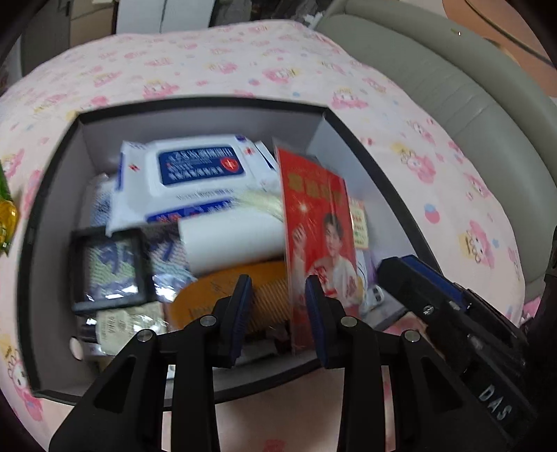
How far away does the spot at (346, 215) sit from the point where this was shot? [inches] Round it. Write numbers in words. Seven inches
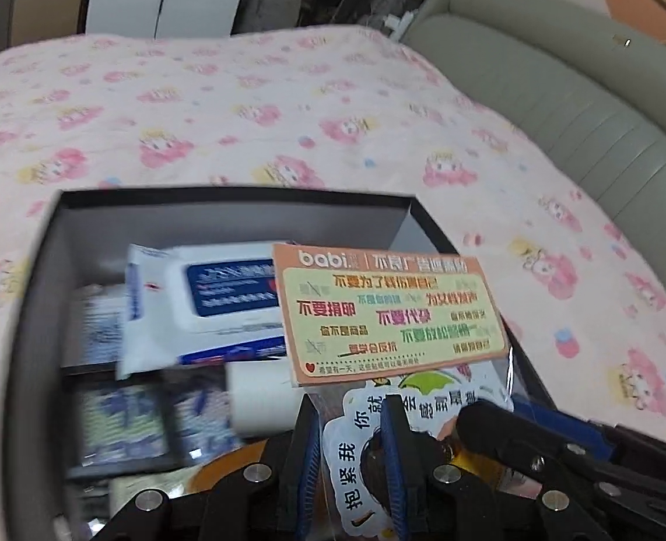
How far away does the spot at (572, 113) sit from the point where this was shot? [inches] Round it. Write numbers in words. Twenty-four inches
